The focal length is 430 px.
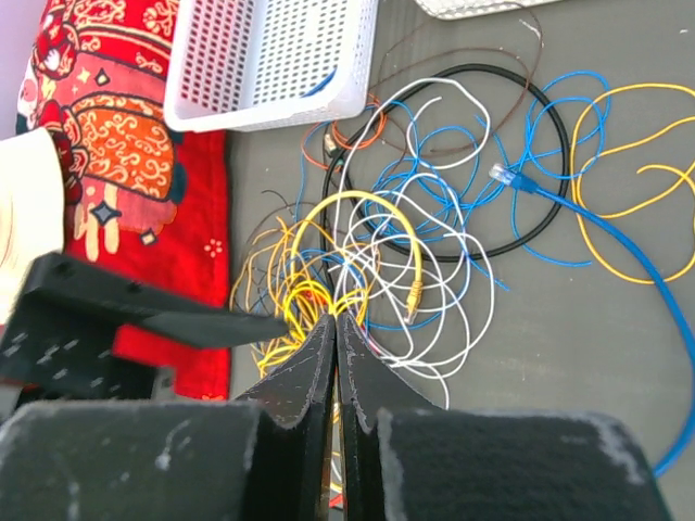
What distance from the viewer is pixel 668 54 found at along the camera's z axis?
0.35m

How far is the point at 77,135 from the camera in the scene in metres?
0.52

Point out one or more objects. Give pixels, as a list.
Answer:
- black ring (564,141)

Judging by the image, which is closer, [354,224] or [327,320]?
[327,320]

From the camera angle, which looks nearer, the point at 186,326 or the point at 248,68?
the point at 186,326

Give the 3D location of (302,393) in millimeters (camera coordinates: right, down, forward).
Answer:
(-8, 24, 80)

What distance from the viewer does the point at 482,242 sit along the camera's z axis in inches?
16.11

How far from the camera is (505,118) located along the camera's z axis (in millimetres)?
404

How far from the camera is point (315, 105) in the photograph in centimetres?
39.9

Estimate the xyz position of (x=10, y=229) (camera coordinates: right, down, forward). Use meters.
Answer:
(-0.384, -0.039, 0.479)

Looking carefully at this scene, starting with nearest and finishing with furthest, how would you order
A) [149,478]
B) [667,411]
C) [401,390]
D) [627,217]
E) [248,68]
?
[149,478] < [401,390] < [667,411] < [627,217] < [248,68]

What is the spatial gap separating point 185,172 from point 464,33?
14.37 inches

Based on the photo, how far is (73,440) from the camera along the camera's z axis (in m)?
0.03

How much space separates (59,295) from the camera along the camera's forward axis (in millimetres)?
196

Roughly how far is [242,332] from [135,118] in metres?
0.40

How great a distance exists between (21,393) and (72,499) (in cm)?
20.9

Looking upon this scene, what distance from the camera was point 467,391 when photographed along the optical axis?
39.7 centimetres

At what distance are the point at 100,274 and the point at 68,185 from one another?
1.278ft
